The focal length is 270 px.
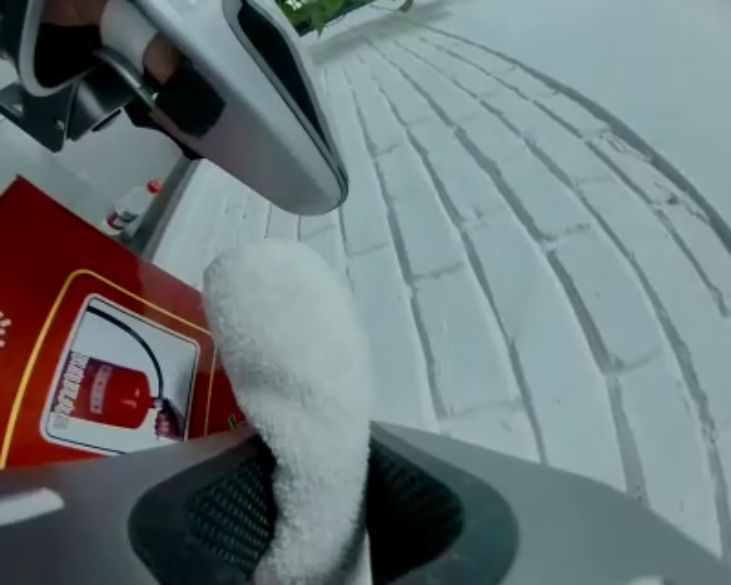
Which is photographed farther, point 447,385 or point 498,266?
point 498,266

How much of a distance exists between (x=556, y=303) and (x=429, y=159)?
241 millimetres

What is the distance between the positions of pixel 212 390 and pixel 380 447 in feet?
0.304

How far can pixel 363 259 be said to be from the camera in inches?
11.72

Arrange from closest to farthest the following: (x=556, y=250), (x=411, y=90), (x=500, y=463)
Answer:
(x=500, y=463) → (x=556, y=250) → (x=411, y=90)

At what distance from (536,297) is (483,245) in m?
0.070

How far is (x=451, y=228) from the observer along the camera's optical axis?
27.4cm

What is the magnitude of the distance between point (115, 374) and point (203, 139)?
0.317ft

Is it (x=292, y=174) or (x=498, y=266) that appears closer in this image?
(x=292, y=174)

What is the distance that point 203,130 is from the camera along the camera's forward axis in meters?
0.068

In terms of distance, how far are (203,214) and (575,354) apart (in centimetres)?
66.2

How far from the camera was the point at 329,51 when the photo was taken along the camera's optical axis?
0.960 m

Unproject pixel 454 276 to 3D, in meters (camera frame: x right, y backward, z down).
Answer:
(0.081, -0.246, -0.015)

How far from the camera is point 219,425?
11.9cm

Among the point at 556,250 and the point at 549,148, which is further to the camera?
the point at 549,148

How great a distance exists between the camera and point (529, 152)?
0.929 ft

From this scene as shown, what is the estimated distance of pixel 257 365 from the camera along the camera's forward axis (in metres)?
0.077

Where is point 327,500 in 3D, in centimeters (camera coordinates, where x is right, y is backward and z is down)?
(-1.0, -7.2, 6.3)

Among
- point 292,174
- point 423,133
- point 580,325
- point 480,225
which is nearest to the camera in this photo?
point 292,174

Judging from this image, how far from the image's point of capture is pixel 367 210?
0.335 meters

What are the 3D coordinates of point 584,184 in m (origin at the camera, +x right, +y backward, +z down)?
(0.226, -0.236, -0.108)

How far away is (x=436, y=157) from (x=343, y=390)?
34.4 cm

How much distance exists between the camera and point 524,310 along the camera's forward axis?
0.207 m
